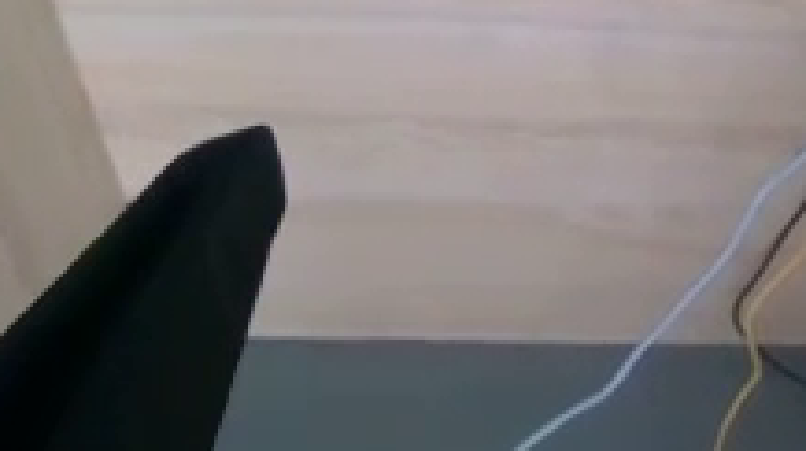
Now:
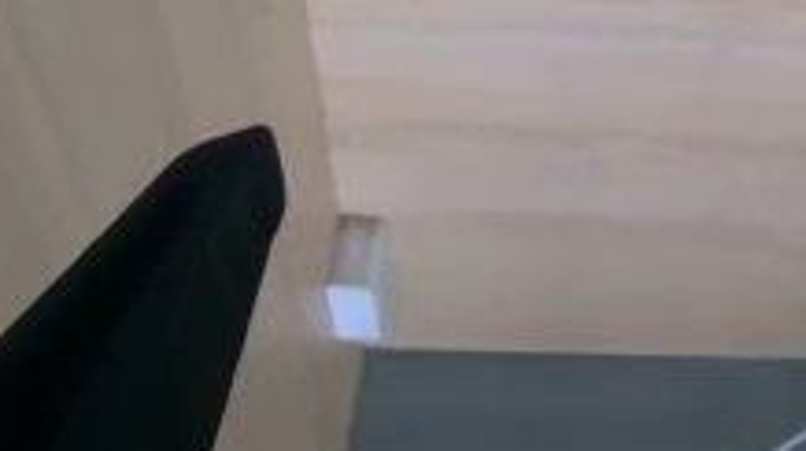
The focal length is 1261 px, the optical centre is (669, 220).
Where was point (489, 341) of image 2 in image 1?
[303, 328]
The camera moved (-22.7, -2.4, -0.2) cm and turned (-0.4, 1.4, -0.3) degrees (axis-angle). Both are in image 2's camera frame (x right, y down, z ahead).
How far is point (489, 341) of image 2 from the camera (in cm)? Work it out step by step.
Same point in image 1: (303, 328)
Lens distortion: small
Corrected for the turn = (303, 328) rotated by (0.4, -1.4, 0.3) degrees = (269, 318)
Shift in x = 269 - 489 = -220 px
Pixels from centre = 269 - 669 = -400 px
Depth = (focal length × move right - pixels from centre × move ahead) / shift = (1261 × (-22.7) - (-400) × (-0.2)) / (-220) = (-28624.7 - 80) / (-220) = -28704.7 / (-220) = 130.5 cm
